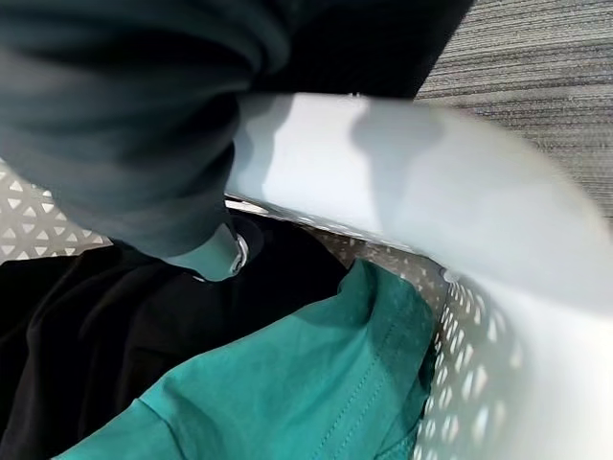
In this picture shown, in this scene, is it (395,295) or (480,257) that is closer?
(480,257)

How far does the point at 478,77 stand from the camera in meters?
0.481

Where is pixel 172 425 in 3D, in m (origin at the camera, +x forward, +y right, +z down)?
(0.120, -0.047, 0.072)

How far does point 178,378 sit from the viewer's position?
0.431ft

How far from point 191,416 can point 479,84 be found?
0.590 metres

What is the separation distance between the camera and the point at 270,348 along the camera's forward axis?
143 millimetres

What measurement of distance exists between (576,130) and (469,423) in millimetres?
547

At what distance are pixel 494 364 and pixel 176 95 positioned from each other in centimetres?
8.4

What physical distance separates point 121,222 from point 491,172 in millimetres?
64

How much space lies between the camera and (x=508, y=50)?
0.460 m

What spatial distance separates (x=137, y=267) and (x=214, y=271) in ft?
0.445

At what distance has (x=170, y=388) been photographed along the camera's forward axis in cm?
12.9

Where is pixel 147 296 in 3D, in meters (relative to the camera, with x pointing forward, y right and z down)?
(0.194, -0.093, 0.033)

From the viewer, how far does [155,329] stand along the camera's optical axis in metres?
0.179

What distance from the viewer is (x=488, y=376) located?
73 millimetres

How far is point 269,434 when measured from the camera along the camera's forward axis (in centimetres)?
13.0

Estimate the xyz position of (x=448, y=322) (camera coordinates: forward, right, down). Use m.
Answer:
(0.137, 0.071, 0.035)

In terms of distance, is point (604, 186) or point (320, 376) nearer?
point (320, 376)

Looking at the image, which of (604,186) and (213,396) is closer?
(213,396)

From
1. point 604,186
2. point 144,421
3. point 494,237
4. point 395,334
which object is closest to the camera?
point 494,237

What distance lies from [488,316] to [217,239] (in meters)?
0.070

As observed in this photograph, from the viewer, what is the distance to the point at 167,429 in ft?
0.391

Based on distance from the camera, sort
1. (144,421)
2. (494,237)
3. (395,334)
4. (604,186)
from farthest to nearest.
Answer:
1. (604,186)
2. (395,334)
3. (144,421)
4. (494,237)
